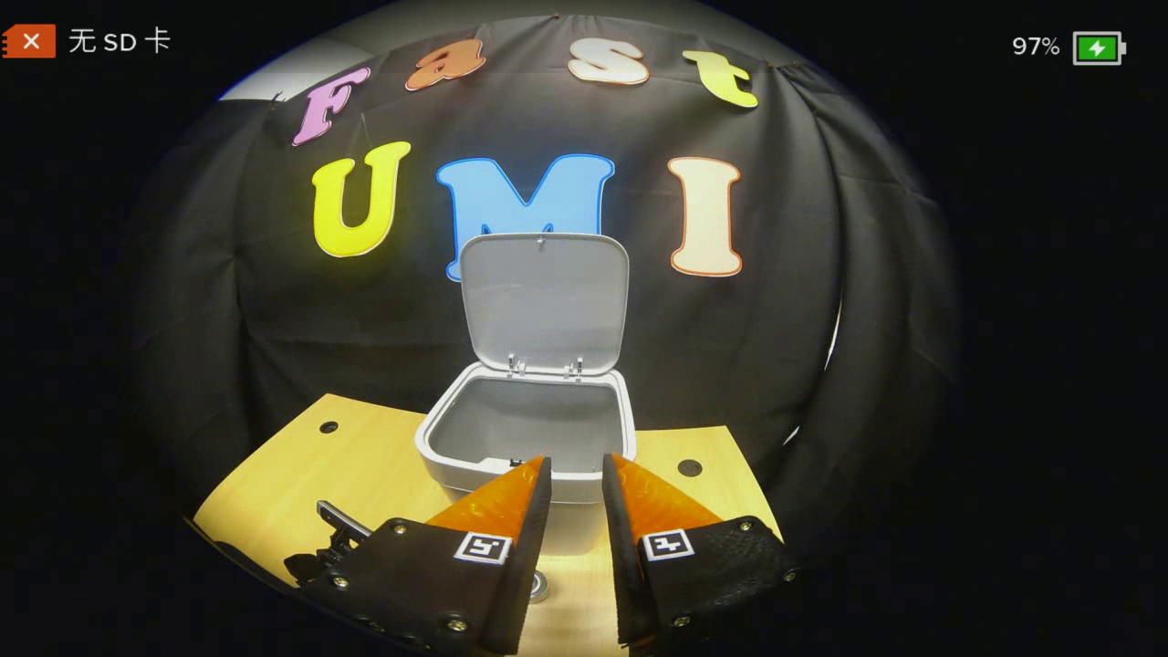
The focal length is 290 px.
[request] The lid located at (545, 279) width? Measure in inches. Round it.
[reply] approximately 8 in
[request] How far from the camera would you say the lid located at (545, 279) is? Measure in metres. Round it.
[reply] approximately 0.32 m
